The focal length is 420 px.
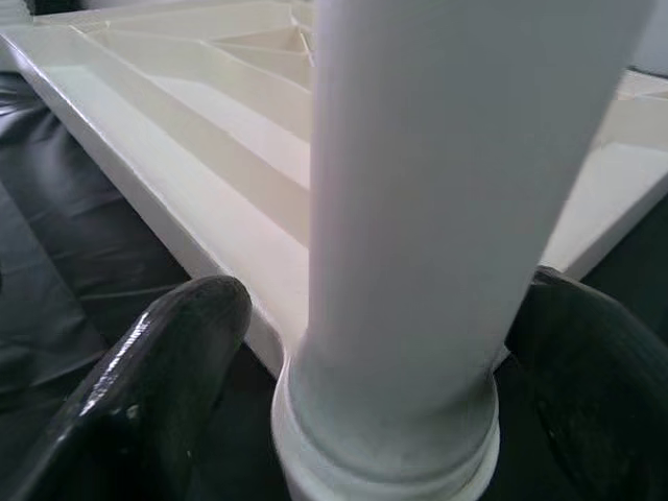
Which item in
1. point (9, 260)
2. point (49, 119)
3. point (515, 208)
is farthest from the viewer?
point (49, 119)

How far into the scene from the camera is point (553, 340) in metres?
0.073

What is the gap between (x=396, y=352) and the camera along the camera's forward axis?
0.212 feet

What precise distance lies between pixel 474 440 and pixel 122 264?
0.550ft

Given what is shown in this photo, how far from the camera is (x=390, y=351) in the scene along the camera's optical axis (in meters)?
0.065

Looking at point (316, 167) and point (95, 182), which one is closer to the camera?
point (316, 167)

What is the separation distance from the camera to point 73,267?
0.611 ft

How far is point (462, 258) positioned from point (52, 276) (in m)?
0.188

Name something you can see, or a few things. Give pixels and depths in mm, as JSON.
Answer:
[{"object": "leg", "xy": [438, 229], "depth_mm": 53}]

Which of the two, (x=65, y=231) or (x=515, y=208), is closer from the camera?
(x=515, y=208)

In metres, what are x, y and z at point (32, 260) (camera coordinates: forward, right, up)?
(0.187, -0.134, -0.005)

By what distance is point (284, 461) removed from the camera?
0.079 metres

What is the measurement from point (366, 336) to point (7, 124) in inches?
11.74

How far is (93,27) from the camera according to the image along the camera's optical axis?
29.4cm

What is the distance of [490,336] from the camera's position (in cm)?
6.7

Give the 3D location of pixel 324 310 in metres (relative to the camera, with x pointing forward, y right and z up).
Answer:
(0.069, -0.001, -0.010)

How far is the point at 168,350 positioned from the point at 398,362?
0.035m

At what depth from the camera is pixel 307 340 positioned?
80 mm
